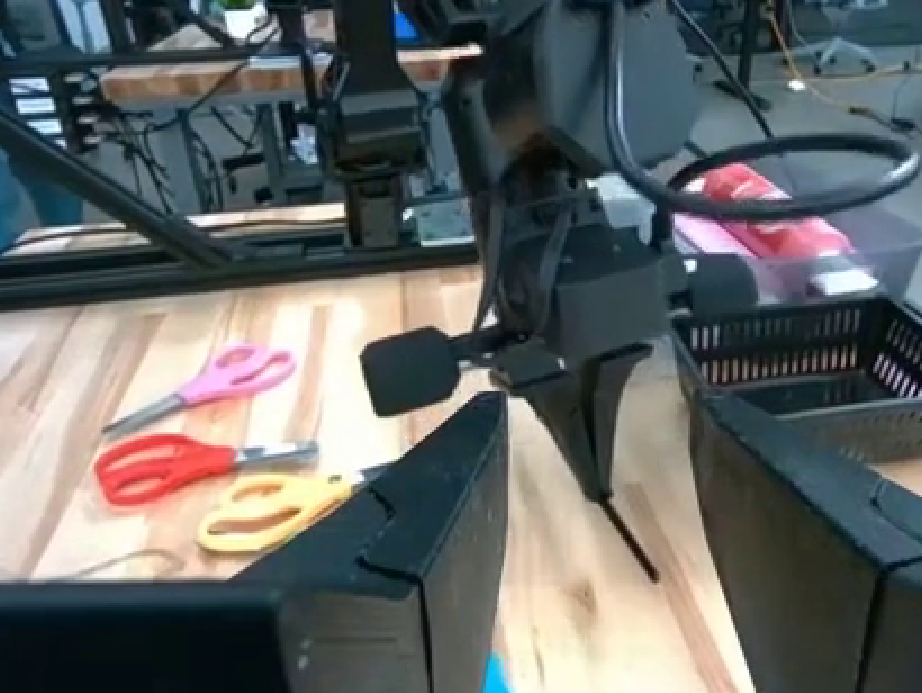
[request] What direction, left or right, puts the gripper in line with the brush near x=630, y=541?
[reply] Right.
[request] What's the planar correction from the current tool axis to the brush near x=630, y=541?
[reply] Right by 1.2 inches / down by 7.2 inches.
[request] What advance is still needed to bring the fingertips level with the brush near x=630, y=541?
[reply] Approximately 8.0 inches.
